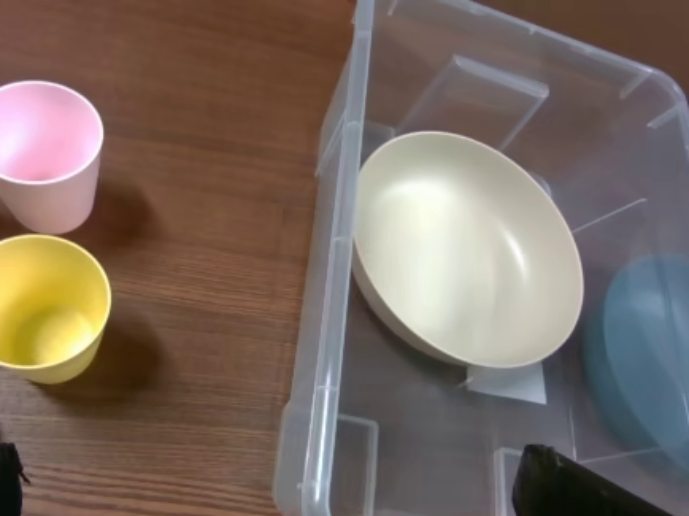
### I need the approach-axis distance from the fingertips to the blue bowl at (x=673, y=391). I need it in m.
about 0.204 meters

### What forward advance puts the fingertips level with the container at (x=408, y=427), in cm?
about 22.5 centimeters

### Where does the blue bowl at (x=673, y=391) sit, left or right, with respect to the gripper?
right

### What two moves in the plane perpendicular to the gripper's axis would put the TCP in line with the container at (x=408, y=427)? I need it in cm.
right by 10.2 centimeters, down by 18.9 centimeters

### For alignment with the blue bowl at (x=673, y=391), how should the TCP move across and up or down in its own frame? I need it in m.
right by 0.268 meters, down by 0.139 meters

